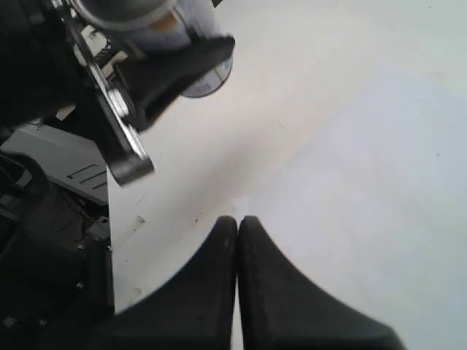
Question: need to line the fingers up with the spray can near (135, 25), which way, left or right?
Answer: Left for the spray can near (135, 25).

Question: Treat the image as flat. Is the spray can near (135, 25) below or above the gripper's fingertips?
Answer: The spray can near (135, 25) appears above the gripper's fingertips in the image.

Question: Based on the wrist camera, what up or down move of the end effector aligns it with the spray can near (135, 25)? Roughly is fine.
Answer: 7 cm up in the wrist view.

